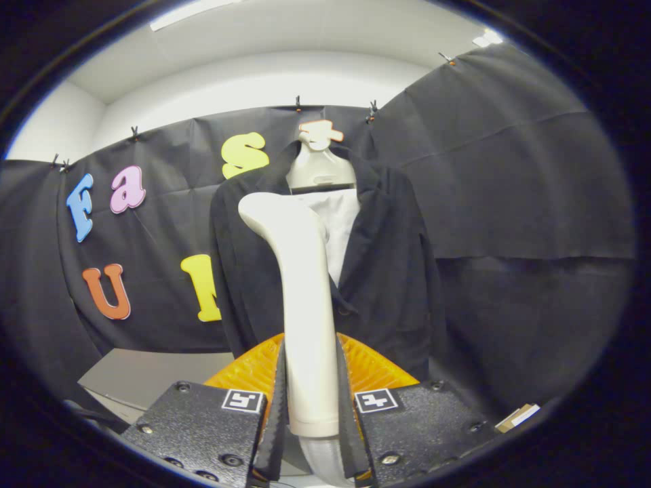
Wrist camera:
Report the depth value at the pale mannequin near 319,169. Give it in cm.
about 39.3 centimetres

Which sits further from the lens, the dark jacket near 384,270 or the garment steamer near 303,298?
the dark jacket

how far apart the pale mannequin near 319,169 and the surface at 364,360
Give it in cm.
about 37.6 centimetres

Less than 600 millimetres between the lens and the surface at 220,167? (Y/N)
N

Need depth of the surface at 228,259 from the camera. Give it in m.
about 0.336 metres

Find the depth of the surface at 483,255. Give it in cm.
about 51.8 centimetres

